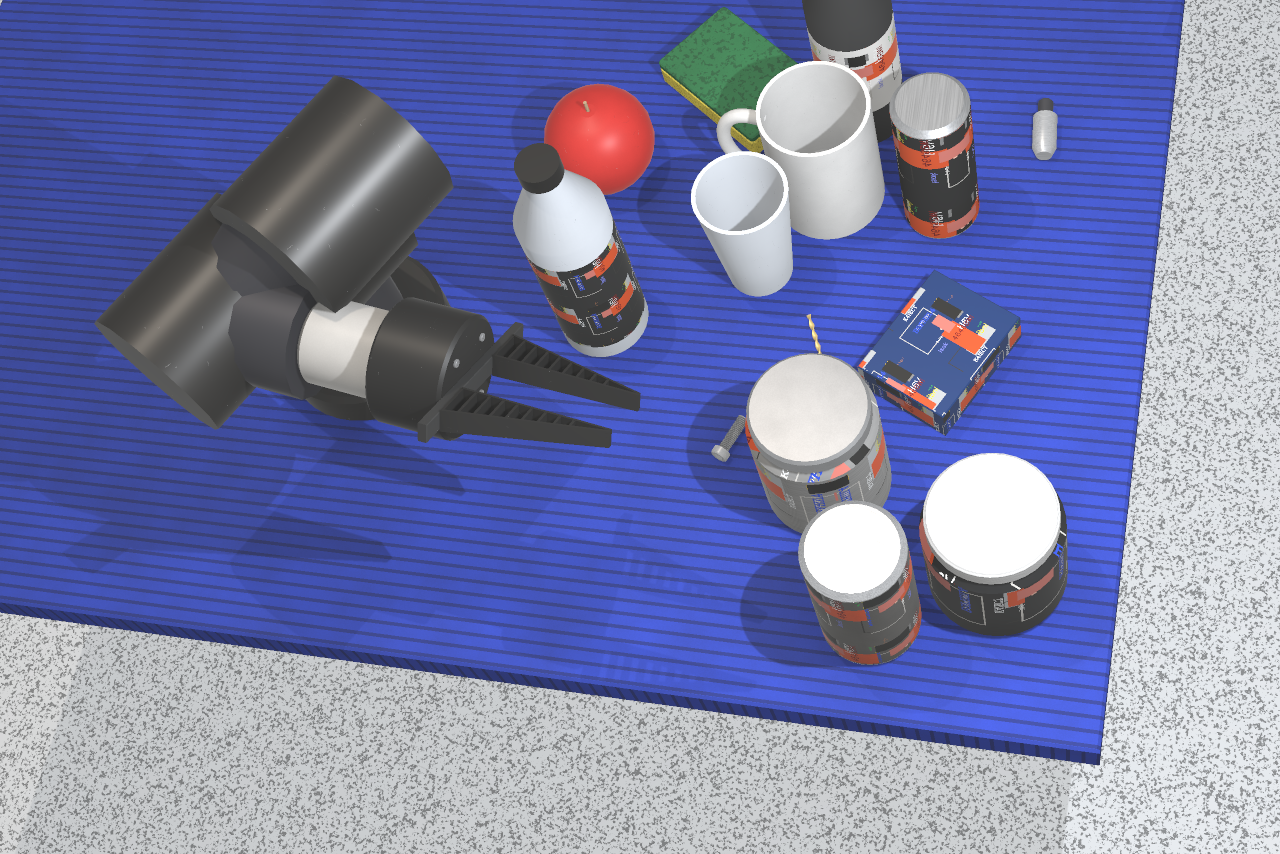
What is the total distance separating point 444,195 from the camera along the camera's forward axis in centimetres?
118.8

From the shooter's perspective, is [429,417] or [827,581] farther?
[827,581]

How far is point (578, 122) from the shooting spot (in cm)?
142.9

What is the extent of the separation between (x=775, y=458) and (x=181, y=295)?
37.3 centimetres

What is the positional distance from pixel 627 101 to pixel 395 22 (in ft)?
0.864

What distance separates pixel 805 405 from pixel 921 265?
21.2cm

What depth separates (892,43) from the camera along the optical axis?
137.9 centimetres

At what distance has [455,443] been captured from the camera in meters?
1.419

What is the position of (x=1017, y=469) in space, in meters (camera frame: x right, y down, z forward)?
(0.231, 0.026, 1.216)

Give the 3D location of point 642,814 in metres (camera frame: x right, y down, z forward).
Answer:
(0.003, 0.398, 2.037)

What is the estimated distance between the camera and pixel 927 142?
130.1 cm

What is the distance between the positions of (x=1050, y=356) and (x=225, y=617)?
1.972ft

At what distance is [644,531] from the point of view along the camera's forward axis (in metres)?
1.359

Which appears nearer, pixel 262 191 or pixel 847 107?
pixel 262 191

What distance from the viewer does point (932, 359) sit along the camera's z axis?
134.0 centimetres

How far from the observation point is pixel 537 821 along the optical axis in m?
2.056

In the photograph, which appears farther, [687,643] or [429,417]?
[687,643]

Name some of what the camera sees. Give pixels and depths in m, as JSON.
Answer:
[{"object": "bolt", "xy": [729, 440], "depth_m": 1.366}, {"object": "can", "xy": [935, 154], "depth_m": 1.313}]
